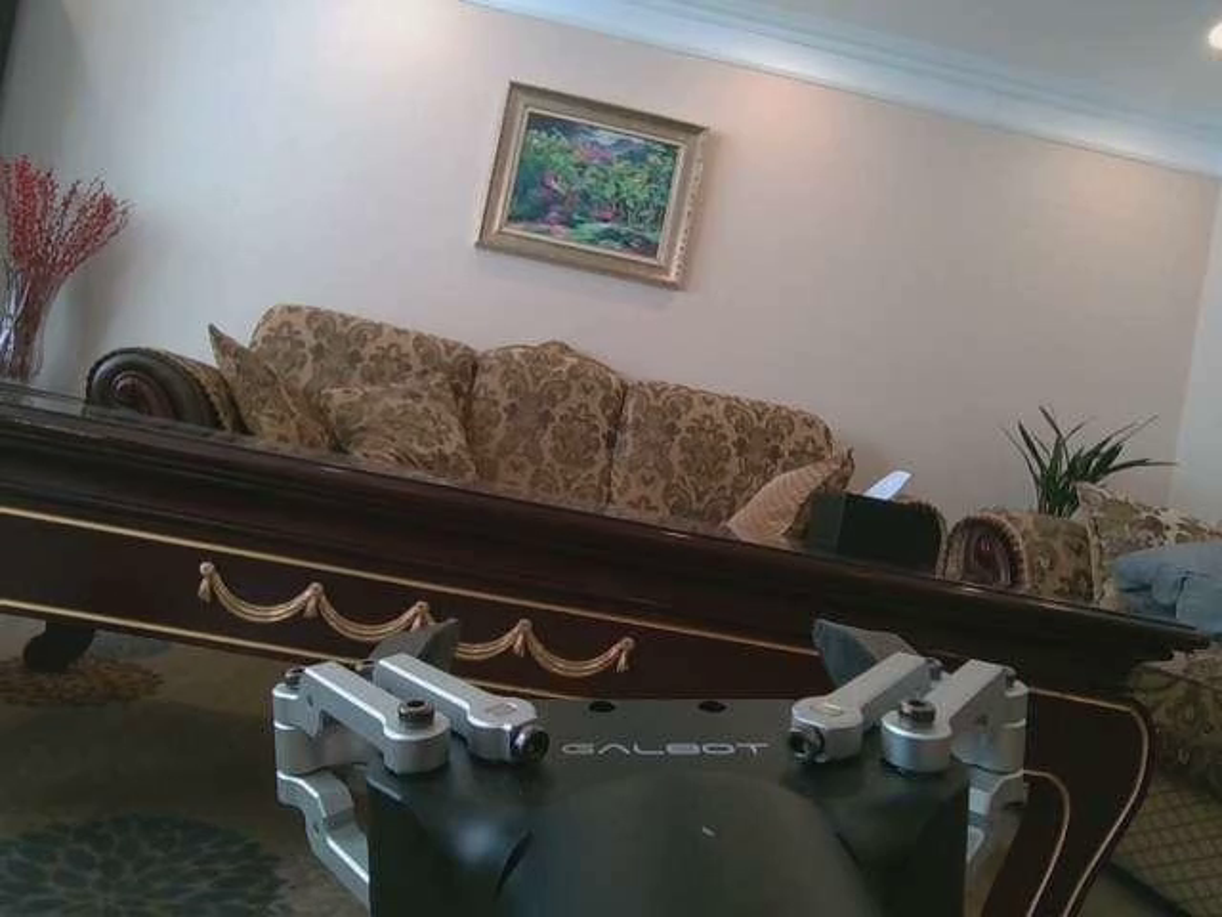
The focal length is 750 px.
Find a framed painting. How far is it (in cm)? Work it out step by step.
Position in the image: (596, 180)
Endpoints: (495, 164), (695, 207)
Span in the image = √((695 - 495)² + (207 - 164)²) = 205 px
Physical span ≈ 80.7 cm
Distance from the camera = focal length · physical span / span in the image = 750 · 80.7 / 205 = 295.2 cm
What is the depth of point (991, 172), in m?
3.10
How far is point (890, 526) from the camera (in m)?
1.01
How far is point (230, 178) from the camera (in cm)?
285.2
